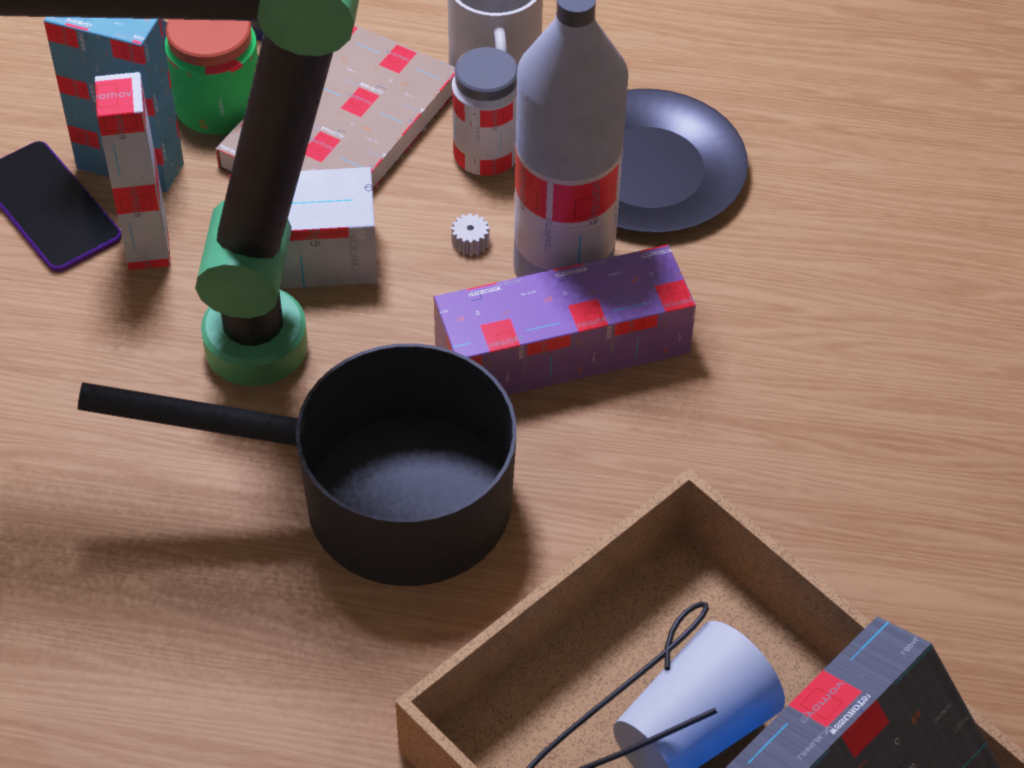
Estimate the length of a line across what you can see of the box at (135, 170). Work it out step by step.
Physical size: about 3.9 cm
Opposite edges: (109, 175), (156, 167)
Size in pixels = sqrt((156 - 109)^2 + (175 - 167)^2) = 48 px
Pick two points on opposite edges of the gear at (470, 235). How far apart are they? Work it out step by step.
Physical size: about 3.7 cm
Opposite edges: (470, 214), (470, 255)
Size in pixels = 255 - 214 = 41 px
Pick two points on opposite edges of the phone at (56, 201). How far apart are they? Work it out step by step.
Physical size: about 7.2 cm
Opposite edges: (20, 232), (79, 183)
Size in pixels = sqrt((79 - 20)^2 + (232 - 183)^2) = 77 px
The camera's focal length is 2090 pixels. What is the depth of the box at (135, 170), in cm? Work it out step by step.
Depth = focal length * physical size / size in pixels = 2090 * 3.9 / 48 = 169.8 cm
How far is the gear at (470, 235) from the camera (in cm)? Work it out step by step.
Depth = focal length * physical size / size in pixels = 2090 * 3.7 / 41 = 188.6 cm
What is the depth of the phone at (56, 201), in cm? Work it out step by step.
Depth = focal length * physical size / size in pixels = 2090 * 7.2 / 77 = 195.4 cm
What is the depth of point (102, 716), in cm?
156.4
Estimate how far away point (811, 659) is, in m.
1.597
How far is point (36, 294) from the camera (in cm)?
180.9
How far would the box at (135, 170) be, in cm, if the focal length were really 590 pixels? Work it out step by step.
Depth = focal length * physical size / size in pixels = 590 * 3.9 / 48 = 47.9 cm
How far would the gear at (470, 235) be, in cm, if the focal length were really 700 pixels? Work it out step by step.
Depth = focal length * physical size / size in pixels = 700 * 3.7 / 41 = 63.2 cm
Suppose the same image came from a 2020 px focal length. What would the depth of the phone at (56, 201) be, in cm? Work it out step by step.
Depth = focal length * physical size / size in pixels = 2020 * 7.2 / 77 = 188.9 cm
